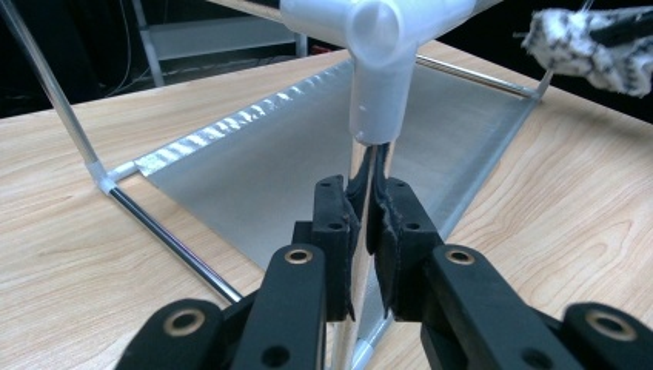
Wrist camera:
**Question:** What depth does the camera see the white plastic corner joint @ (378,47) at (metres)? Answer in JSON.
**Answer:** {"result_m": 0.069}

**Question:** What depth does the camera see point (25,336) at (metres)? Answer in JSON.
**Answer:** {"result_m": 0.194}

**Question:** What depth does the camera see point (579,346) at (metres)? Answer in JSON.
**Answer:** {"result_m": 0.053}

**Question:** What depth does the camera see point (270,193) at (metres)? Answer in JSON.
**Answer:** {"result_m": 0.295}

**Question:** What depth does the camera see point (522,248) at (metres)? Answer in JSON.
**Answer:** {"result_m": 0.263}

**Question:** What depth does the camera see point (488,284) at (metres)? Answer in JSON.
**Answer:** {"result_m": 0.062}

